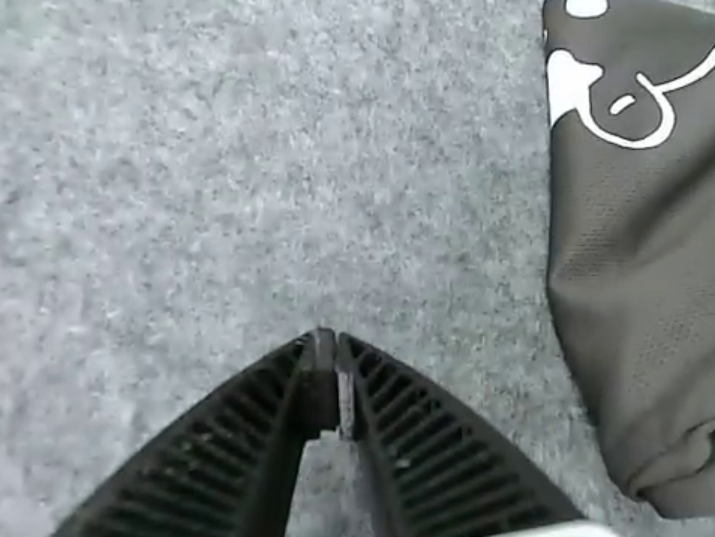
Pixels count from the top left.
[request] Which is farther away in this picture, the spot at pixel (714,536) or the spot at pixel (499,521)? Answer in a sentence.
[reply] My answer is the spot at pixel (714,536).
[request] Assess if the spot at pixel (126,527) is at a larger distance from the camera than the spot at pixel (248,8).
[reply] No
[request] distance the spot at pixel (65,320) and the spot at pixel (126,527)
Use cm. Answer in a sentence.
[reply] It comes to 9.0cm.
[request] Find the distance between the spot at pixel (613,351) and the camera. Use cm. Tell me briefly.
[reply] Around 17.5cm.
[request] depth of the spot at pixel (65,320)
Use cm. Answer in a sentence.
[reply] The camera is 16.1cm from the spot at pixel (65,320).
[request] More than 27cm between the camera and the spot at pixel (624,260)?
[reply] No
